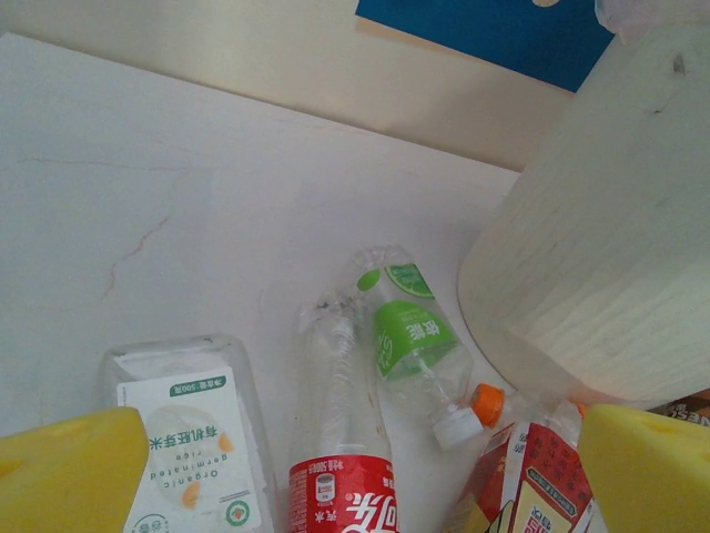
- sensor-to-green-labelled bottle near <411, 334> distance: 312 mm.
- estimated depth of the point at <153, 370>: 239 mm.
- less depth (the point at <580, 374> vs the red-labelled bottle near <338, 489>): The red-labelled bottle near <338, 489>.
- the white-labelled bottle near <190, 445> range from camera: 223 mm.
